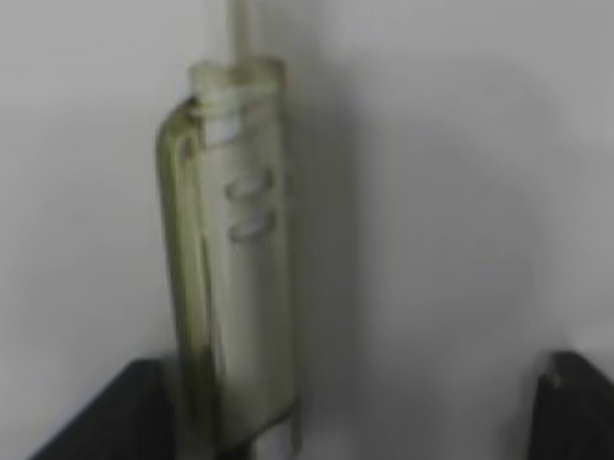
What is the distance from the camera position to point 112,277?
0.385 ft

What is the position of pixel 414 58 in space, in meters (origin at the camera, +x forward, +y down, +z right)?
(0.105, -0.020, 0.013)

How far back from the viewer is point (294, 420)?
0.383 feet

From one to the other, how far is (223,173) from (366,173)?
0.02m

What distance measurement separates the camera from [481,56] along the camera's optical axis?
10.5 centimetres

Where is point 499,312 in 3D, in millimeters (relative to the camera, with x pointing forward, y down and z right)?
(115, 11, 25)

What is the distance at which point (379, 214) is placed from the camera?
11.2 centimetres

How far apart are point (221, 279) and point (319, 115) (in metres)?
0.02

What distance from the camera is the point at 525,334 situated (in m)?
0.12

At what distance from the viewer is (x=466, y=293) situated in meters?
0.12

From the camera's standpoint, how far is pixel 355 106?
10.8 centimetres

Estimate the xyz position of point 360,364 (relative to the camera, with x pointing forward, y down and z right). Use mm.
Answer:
(119, 17, 7)

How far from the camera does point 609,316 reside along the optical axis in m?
0.11

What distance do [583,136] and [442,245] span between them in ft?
0.07

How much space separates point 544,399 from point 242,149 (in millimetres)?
47

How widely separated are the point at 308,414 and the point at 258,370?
0.01 metres

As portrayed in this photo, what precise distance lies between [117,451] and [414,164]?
47 mm

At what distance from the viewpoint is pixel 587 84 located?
4.13 inches
